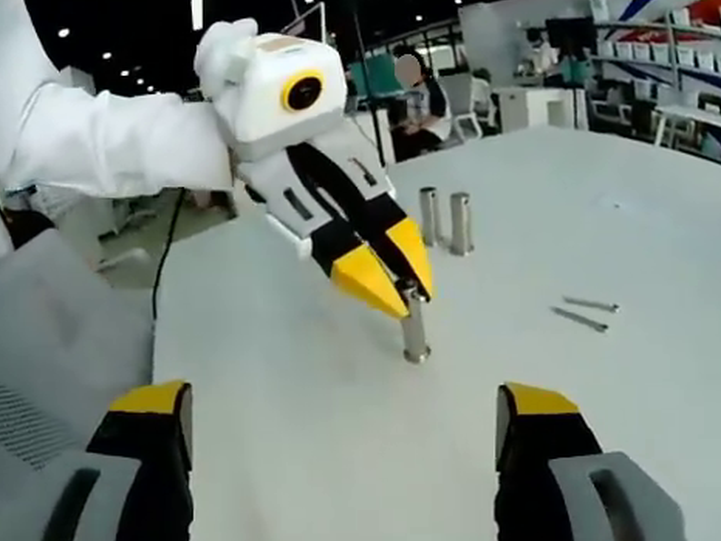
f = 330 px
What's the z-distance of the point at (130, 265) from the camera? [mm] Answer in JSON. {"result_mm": 943}
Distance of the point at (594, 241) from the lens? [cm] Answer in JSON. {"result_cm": 30.5}
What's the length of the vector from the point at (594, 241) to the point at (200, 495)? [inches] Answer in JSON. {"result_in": 16.8}
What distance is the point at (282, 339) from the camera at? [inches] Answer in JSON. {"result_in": 10.7}
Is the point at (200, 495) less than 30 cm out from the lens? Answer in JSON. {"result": true}
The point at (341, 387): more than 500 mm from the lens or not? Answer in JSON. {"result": false}
